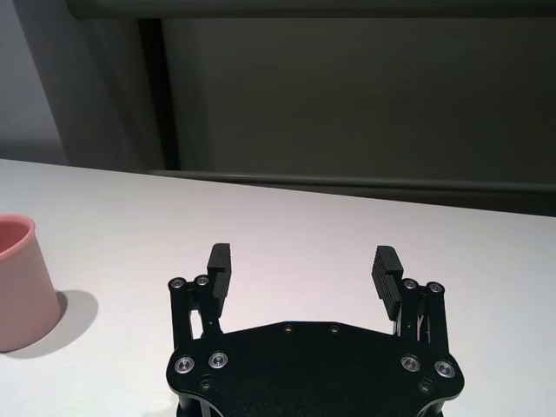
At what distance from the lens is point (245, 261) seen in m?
0.341

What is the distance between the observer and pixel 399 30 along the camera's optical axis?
2.521ft

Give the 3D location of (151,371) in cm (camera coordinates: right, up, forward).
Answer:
(-8.9, -11.1, 23.7)

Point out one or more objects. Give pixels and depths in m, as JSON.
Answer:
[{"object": "cup", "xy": [21, 290], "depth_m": 0.233}]

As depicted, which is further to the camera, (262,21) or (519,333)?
(262,21)

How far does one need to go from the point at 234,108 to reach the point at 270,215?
1.864 ft

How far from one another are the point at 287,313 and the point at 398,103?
28.70 inches

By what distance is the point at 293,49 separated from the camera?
2.657 feet

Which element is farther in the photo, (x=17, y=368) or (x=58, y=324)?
(x=58, y=324)

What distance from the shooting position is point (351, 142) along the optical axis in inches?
36.05

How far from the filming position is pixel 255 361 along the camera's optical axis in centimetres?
10.4

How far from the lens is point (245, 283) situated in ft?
1.030

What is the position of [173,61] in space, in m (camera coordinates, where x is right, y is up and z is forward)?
(-0.276, 0.390, 0.879)

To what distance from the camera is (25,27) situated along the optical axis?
515 millimetres

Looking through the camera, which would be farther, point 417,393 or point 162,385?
point 162,385

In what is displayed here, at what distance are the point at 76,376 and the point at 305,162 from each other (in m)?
0.799

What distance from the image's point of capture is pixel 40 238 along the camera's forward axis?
1.223ft

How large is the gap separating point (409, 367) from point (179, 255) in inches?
11.13
